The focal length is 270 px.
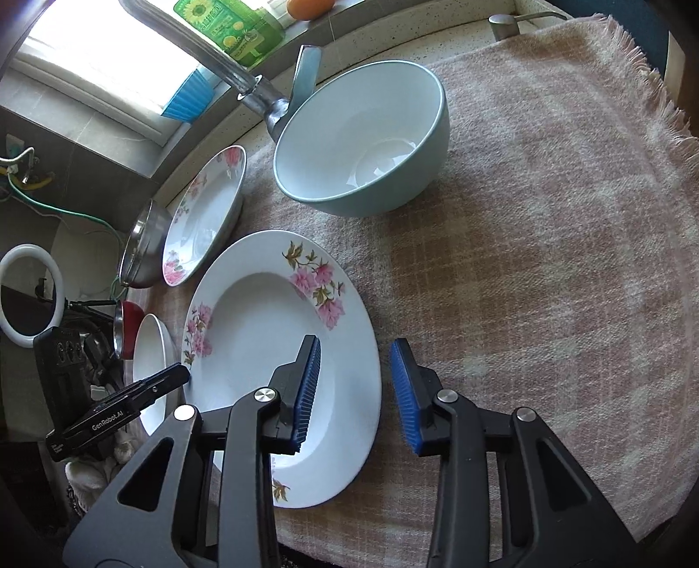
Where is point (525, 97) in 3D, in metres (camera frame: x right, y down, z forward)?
(0.128, -0.132, 0.134)

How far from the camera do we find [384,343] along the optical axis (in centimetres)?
15.5

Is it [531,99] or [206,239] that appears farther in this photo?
[206,239]

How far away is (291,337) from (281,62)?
38.3cm

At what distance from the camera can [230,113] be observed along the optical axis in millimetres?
368

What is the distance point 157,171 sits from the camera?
1.531 feet

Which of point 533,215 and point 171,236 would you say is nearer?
point 533,215

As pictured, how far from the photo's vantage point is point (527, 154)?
0.423 feet

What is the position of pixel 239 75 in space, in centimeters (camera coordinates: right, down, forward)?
(-10.8, -19.4, 18.9)

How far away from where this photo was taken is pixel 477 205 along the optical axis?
14.2 centimetres

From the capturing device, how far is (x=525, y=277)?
120 mm

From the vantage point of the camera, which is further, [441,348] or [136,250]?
[136,250]

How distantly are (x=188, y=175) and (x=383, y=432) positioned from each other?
0.601m

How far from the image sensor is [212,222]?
11.77 inches

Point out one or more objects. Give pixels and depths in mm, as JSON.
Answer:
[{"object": "pink-flowered deep plate", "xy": [262, 350], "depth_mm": 194}, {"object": "light blue bowl", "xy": [363, 140], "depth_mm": 175}]

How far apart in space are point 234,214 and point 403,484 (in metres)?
0.265

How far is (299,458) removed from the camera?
0.465 ft

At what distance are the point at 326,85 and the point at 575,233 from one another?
184 millimetres
